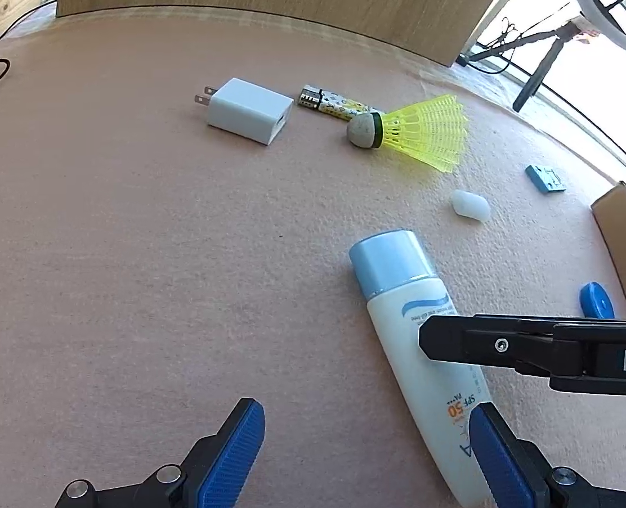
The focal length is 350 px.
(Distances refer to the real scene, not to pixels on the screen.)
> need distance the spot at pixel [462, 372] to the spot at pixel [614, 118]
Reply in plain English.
Straight line: 36.9 inches.
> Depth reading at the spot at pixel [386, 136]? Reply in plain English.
Roughly 9.6 inches from the viewpoint.
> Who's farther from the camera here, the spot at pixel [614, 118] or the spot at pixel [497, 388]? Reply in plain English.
I'd go with the spot at pixel [614, 118].
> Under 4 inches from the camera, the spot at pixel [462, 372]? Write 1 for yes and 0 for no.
0
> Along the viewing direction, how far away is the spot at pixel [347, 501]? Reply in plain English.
It's about 4.9 inches away.
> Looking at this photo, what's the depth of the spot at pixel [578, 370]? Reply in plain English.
That's 3.3 inches.
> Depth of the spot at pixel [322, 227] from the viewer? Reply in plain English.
Around 7.8 inches.
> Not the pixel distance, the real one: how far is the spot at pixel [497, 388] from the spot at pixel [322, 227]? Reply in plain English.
Somewhere around 5.6 inches.
